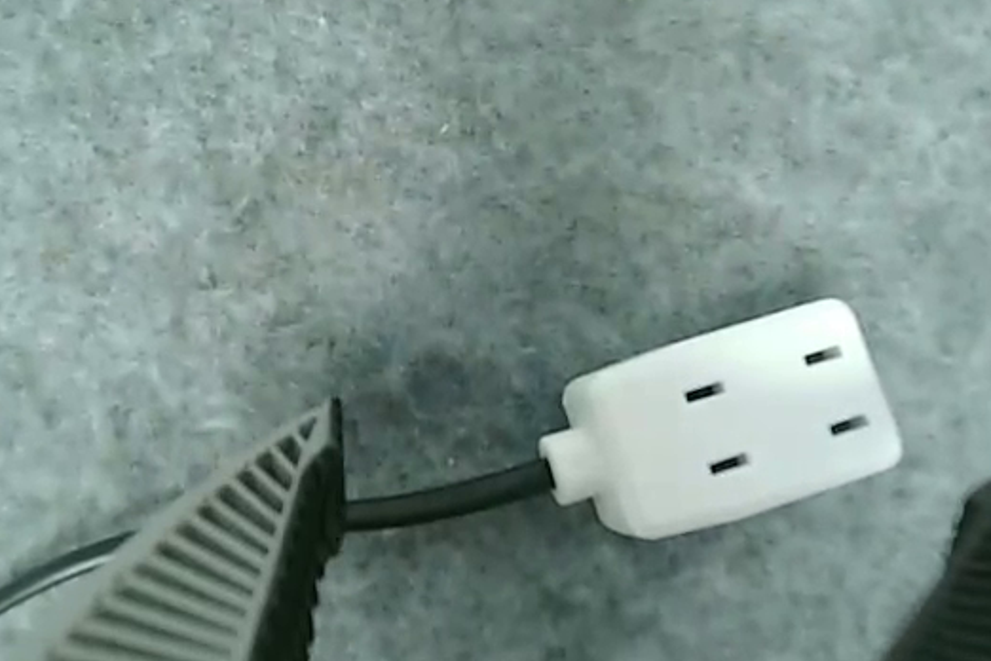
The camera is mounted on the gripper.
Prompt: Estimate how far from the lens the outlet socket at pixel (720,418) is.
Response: 5.5 inches from the camera.

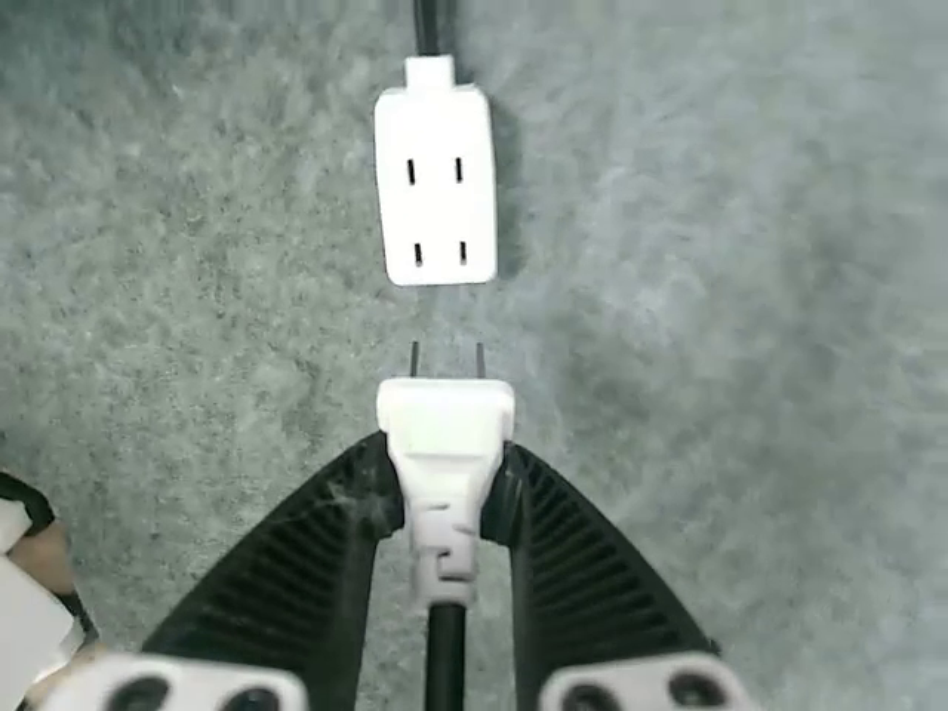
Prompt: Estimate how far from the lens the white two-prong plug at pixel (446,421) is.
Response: 4.5 inches from the camera.

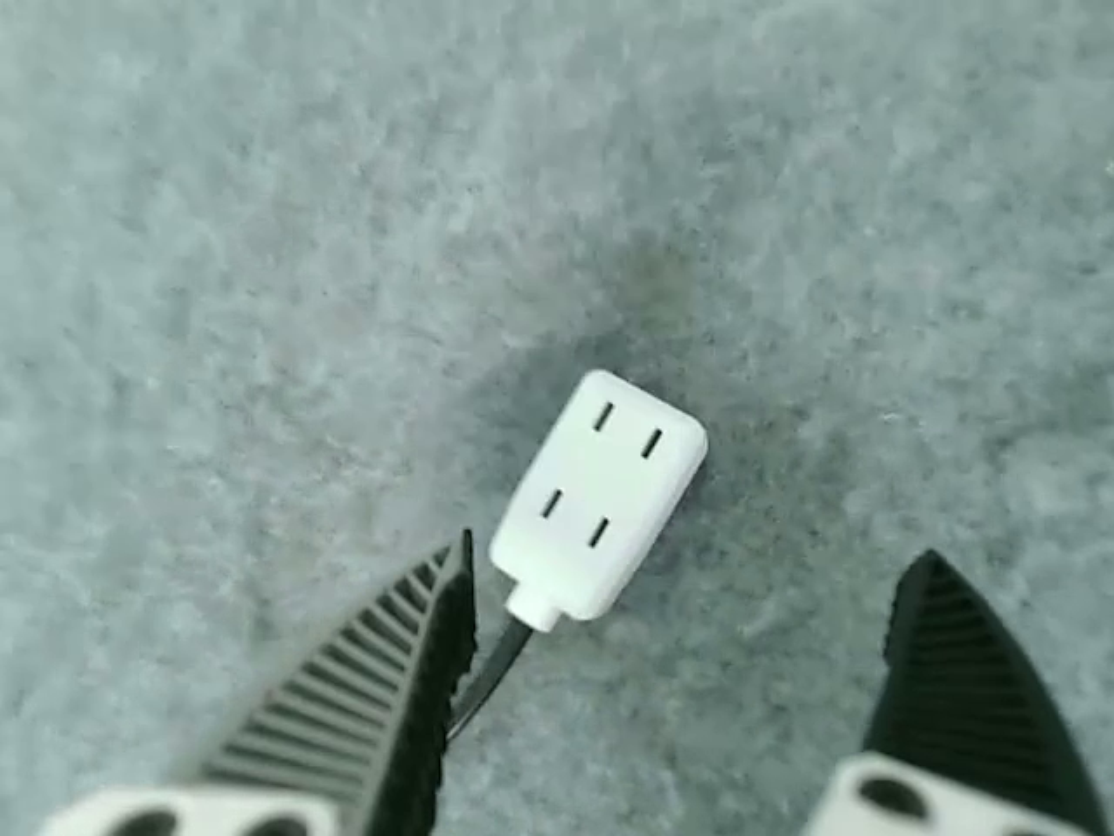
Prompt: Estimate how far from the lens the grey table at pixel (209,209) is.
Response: 9.2 inches from the camera.

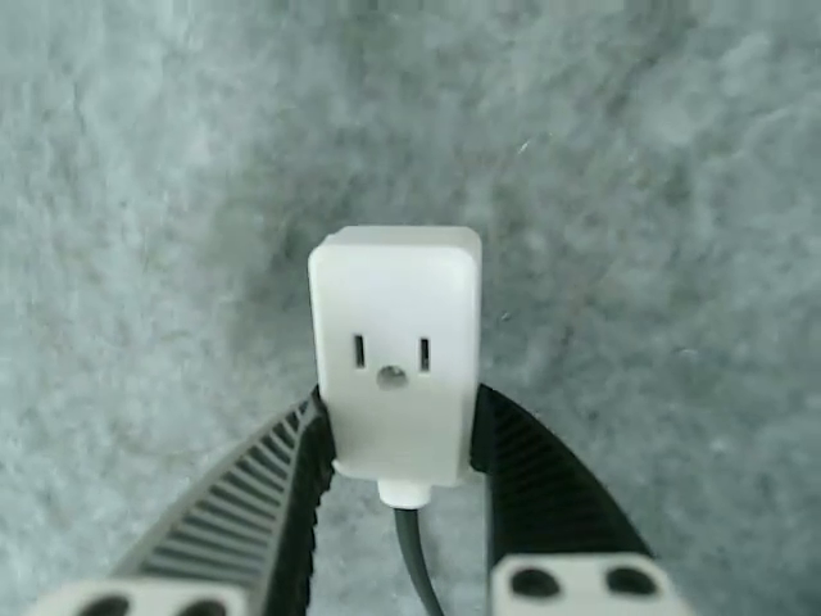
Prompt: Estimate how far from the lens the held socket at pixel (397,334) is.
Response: 4.3 inches from the camera.

